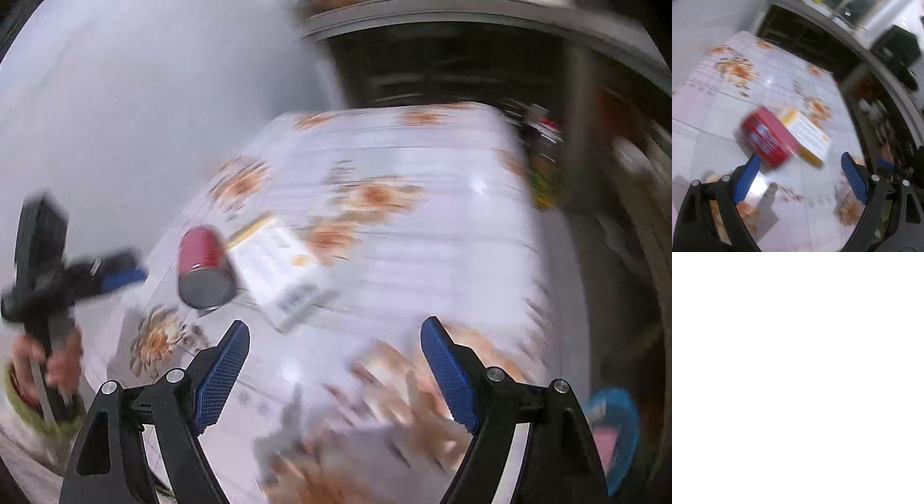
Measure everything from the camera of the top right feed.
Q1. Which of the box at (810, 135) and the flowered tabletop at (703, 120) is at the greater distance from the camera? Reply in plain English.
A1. Of the box at (810, 135) and the flowered tabletop at (703, 120), the one with the larger depth is the box.

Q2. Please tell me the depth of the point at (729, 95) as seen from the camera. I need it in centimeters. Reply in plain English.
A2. From the lens, the point at (729, 95) is about 22.1cm away.

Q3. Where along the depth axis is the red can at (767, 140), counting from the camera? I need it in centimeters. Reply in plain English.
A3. Looking through the camera, the red can at (767, 140) is about 15.8cm away.

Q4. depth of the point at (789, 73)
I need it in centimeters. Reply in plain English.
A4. The camera is separated from the point at (789, 73) by 39.9cm.

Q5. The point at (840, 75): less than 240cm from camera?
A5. Yes.

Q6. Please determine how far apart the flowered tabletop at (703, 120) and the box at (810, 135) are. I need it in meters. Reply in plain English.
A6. In the real scene, the flowered tabletop at (703, 120) and the box at (810, 135) are separated by 0.212m, point to point.

